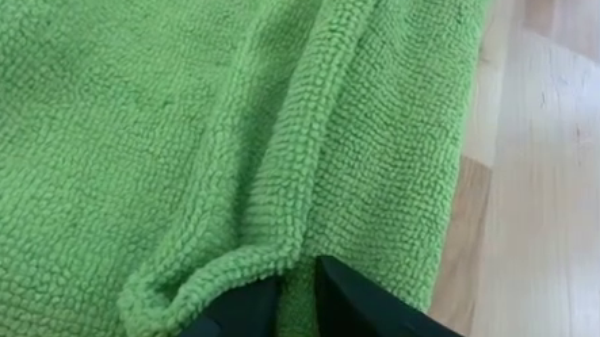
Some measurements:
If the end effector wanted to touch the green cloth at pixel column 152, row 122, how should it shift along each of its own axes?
3.8 cm to the left; 3.4 cm up; 2.8 cm forward

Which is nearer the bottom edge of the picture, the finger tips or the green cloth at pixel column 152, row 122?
the finger tips

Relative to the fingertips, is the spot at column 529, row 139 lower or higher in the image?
higher

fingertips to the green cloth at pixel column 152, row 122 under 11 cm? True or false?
true

